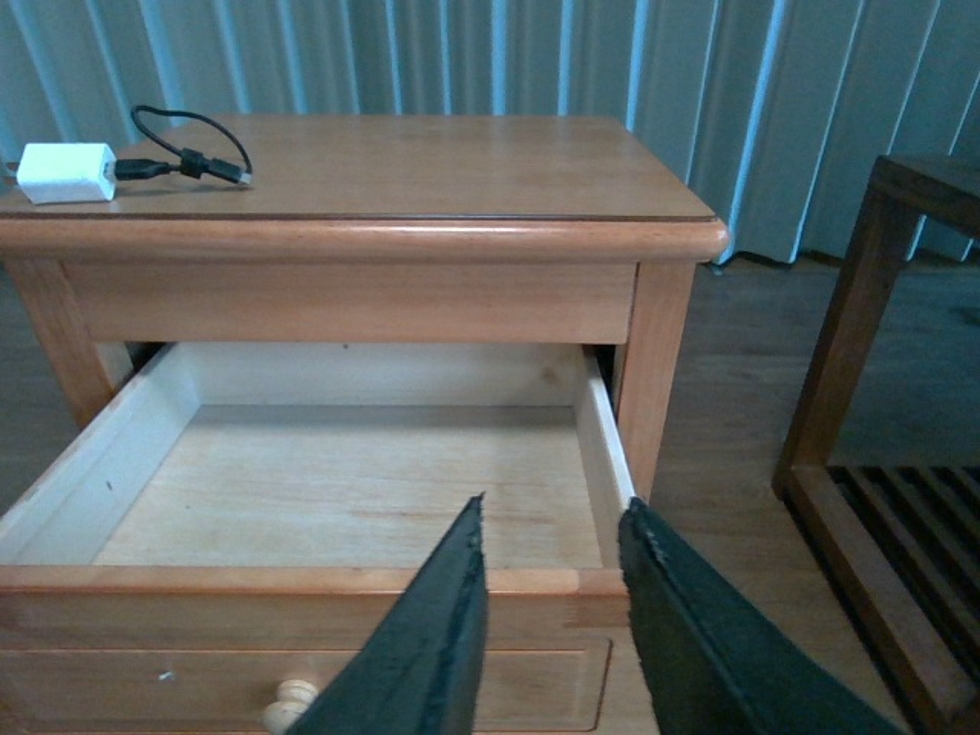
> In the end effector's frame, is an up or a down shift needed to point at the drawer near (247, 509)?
down
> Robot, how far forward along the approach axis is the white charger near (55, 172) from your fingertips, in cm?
31 centimetres
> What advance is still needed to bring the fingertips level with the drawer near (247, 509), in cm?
25 centimetres
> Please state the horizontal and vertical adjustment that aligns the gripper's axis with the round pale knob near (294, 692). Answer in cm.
10 centimetres to the left / 20 centimetres down
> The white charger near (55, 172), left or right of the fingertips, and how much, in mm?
278 millimetres to the left
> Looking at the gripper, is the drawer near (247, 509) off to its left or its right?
left
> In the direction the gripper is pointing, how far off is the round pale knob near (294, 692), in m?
0.09 metres
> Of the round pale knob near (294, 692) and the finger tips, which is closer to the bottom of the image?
the round pale knob near (294, 692)
